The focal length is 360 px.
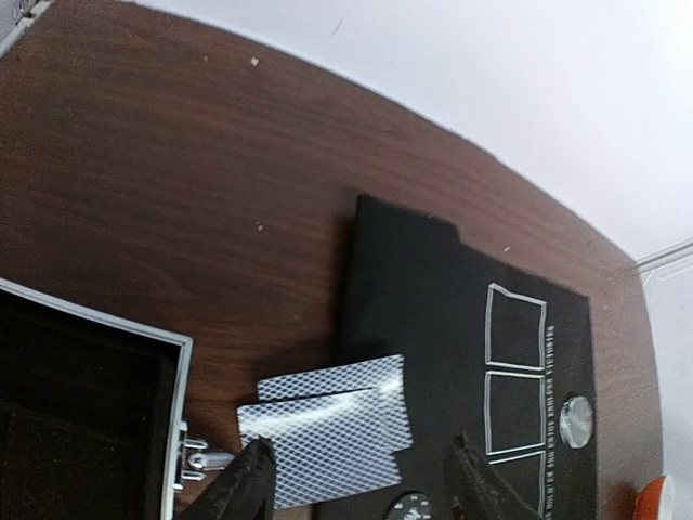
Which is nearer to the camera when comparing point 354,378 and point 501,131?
point 354,378

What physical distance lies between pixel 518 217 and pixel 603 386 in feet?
0.91

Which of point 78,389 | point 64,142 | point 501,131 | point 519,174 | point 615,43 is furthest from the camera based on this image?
point 519,174

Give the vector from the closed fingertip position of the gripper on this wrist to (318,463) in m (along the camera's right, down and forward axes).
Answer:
(-0.022, 0.053, 0.087)

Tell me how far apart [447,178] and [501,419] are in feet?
0.77

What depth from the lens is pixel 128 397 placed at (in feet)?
0.44

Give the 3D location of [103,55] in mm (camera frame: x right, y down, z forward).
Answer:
(-190, -161, 194)

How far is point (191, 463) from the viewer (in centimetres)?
13.7

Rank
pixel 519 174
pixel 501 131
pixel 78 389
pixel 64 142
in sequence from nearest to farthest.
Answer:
pixel 78 389 → pixel 64 142 → pixel 501 131 → pixel 519 174

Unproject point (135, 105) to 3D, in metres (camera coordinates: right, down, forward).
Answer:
(-0.151, -0.113, 0.200)

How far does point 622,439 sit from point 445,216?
1.513ft

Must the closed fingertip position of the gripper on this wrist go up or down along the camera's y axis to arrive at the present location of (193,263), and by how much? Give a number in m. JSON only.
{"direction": "up", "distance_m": 0.056}

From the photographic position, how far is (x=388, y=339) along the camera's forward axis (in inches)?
9.22

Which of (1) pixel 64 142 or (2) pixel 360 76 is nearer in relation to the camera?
(1) pixel 64 142

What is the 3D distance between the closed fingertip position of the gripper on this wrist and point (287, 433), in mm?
101

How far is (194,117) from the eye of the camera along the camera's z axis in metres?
0.22

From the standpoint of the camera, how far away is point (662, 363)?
62.6cm

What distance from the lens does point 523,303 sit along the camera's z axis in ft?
1.11

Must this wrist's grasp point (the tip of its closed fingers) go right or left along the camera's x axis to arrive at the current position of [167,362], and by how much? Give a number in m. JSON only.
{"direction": "left", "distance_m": 0.084}

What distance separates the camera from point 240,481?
0.08 metres

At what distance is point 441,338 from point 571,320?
0.23m

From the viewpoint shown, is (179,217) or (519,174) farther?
(519,174)

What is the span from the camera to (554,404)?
331 millimetres

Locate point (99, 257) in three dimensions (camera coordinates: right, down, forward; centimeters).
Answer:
(-14.0, -0.7, 16.5)

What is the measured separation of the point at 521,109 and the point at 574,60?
0.09 metres

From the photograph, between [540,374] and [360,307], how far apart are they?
0.739 feet

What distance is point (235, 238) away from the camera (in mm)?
213
